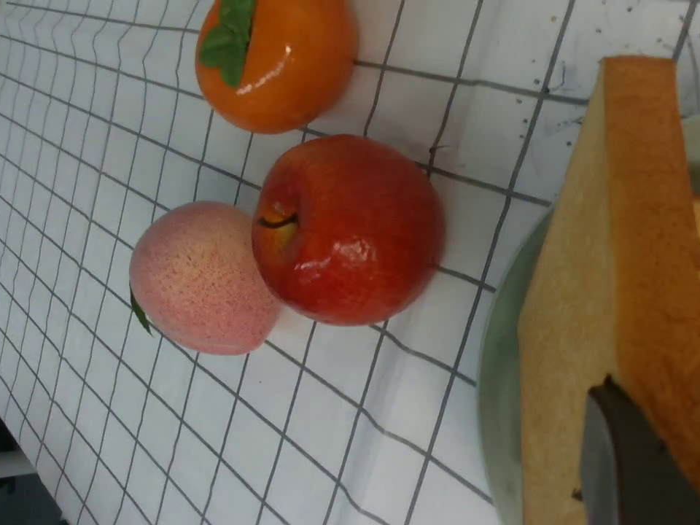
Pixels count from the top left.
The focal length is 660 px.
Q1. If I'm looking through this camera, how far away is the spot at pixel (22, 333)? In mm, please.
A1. 661 mm

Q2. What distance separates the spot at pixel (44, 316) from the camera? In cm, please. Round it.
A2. 63 cm

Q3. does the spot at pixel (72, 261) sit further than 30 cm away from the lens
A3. yes

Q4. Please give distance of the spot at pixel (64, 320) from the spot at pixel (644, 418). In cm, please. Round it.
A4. 58 cm

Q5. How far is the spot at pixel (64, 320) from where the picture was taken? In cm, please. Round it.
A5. 59 cm

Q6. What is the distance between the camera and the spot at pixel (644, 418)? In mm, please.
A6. 86 mm

